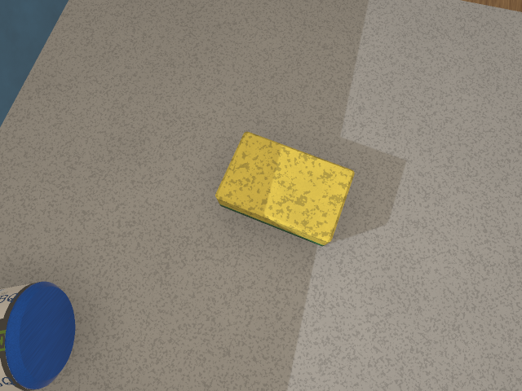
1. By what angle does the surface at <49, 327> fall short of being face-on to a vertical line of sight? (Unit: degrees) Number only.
90
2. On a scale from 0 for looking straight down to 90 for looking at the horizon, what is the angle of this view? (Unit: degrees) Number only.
16
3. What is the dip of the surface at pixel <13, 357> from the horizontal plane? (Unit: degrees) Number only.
48
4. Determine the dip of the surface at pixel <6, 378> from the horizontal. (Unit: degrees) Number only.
39
